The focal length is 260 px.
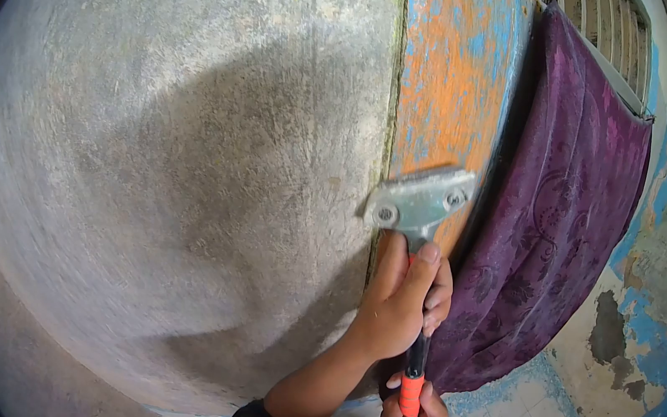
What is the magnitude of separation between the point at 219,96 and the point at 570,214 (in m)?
0.430

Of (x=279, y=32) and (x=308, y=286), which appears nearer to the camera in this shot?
(x=279, y=32)

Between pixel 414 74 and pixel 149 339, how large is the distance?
1.609 ft

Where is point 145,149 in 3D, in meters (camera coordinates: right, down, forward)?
(-0.147, -0.047, 0.158)

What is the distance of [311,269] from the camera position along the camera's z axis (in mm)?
259

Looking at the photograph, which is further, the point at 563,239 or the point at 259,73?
the point at 563,239

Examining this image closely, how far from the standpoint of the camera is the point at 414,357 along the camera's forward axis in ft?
0.703

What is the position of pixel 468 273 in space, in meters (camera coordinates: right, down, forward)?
(0.152, 0.073, 0.254)

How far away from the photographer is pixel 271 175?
0.194 meters

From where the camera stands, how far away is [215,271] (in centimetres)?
23.7

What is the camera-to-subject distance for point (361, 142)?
0.193m

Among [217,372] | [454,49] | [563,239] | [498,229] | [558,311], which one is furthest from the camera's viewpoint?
[558,311]

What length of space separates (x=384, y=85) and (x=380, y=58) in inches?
0.80

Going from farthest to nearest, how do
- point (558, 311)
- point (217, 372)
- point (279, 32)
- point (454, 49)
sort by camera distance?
point (558, 311) → point (217, 372) → point (454, 49) → point (279, 32)

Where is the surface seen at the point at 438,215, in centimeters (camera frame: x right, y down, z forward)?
(8.8, 0.6, 20.4)

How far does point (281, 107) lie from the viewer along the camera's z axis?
0.549ft

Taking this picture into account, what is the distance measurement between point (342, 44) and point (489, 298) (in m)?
0.333

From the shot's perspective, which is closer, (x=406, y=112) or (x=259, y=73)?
(x=259, y=73)

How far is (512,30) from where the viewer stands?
0.153 meters

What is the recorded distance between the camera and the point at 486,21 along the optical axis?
146 millimetres

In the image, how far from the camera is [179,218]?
197mm

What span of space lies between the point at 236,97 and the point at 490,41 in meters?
0.215

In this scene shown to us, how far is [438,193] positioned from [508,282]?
28.9 cm
